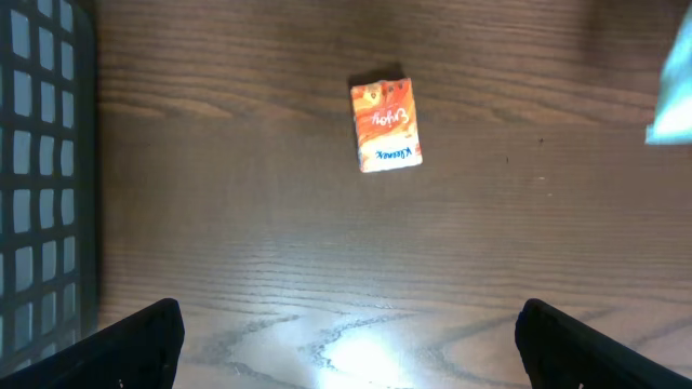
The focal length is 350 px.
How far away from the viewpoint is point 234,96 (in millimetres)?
317

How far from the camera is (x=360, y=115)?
296 mm

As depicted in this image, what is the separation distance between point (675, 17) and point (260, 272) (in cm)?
46.4

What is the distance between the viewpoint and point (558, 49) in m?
0.331

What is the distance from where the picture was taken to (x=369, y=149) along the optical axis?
11.55 inches

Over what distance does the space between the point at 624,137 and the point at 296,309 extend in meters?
0.354

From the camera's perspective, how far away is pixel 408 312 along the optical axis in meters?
0.330

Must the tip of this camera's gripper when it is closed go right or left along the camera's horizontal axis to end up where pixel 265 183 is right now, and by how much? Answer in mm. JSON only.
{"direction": "left", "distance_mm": 75}

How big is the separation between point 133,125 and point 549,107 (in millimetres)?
386

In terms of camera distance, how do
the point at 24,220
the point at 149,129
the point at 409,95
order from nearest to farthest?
the point at 24,220
the point at 409,95
the point at 149,129

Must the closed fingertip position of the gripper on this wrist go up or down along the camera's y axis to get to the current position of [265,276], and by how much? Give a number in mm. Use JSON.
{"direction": "down", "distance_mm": 41}

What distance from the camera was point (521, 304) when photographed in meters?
0.335

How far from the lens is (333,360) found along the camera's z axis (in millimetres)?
327

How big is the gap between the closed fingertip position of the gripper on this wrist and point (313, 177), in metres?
0.235

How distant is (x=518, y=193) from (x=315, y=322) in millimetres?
226

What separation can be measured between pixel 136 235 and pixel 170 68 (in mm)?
154

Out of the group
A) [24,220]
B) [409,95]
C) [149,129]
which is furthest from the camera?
[149,129]

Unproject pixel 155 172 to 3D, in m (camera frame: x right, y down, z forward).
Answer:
(-0.175, -0.021, 0.316)

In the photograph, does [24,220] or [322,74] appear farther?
[322,74]

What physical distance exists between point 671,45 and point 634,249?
0.656ft

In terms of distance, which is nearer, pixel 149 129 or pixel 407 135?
pixel 407 135

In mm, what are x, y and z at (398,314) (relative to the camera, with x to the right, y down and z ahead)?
(46, 113, 329)

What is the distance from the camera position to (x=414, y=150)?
0.291m

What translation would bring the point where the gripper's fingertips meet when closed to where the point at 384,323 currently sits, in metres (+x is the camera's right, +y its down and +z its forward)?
(0.034, 0.087, 0.234)

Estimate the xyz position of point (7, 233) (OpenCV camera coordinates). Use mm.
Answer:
(-201, 23, 205)

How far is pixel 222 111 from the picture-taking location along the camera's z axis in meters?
0.317

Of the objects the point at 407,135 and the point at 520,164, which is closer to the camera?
the point at 407,135
